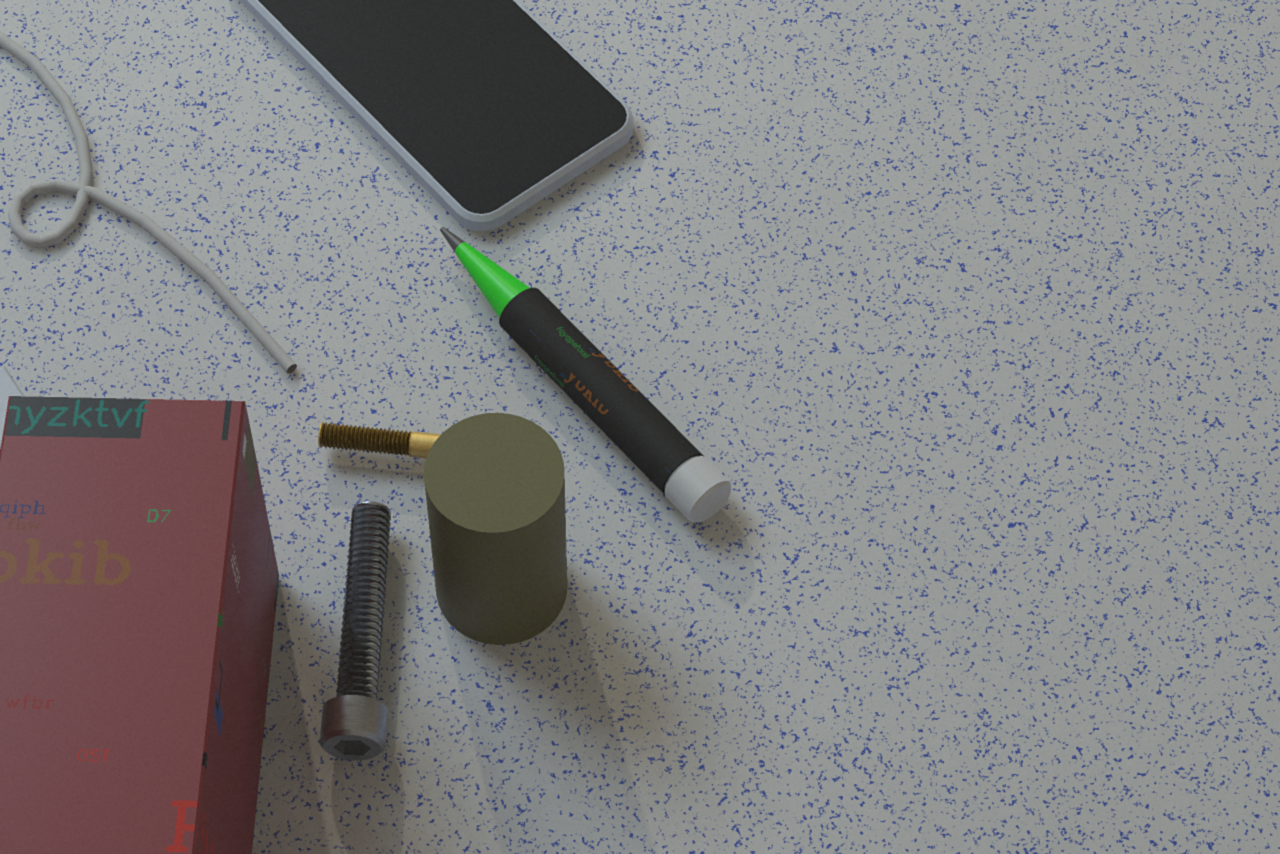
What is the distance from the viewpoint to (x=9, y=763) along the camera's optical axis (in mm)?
716

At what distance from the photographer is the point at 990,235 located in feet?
3.030

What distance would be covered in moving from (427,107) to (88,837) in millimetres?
316

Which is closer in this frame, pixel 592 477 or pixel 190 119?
pixel 592 477

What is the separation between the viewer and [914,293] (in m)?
0.911

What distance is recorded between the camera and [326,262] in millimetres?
916

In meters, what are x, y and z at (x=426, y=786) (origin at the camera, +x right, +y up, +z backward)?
(-0.060, -0.101, -0.819)

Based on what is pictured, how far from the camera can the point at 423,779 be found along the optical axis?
32.29 inches

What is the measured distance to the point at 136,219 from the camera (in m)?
0.920

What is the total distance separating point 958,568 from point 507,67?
229mm

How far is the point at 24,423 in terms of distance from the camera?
30.28 inches

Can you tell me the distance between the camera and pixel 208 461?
763 mm

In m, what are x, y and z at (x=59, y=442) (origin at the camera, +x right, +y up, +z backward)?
(-0.153, -0.004, -0.766)

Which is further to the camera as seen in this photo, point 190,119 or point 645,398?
point 190,119

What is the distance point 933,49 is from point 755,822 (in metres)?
0.287

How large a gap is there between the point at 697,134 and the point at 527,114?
0.056 meters
